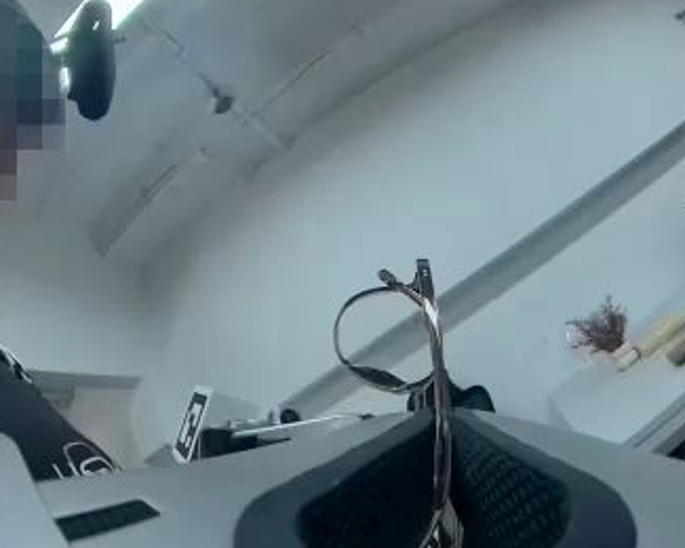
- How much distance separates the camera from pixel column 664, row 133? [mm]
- Approximately 1093 millimeters.
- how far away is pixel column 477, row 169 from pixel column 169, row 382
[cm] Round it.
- They're about 256 centimeters apart.
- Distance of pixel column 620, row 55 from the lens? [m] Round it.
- Approximately 1.29 meters.
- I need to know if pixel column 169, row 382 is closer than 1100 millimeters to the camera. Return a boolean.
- False
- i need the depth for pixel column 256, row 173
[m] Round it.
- It's 2.38 meters away.
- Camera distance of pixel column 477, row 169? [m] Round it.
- 1.61 meters.
